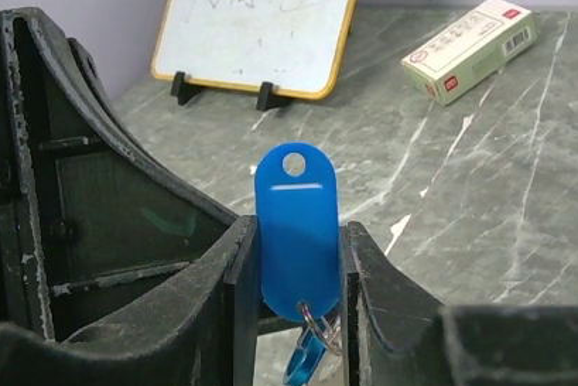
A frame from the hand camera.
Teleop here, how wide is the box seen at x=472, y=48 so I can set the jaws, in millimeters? 60
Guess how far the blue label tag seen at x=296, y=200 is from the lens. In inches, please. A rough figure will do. 6
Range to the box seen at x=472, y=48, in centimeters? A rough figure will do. 49
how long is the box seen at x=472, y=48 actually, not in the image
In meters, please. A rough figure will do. 0.12
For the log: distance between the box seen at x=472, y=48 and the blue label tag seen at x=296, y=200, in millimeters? 385
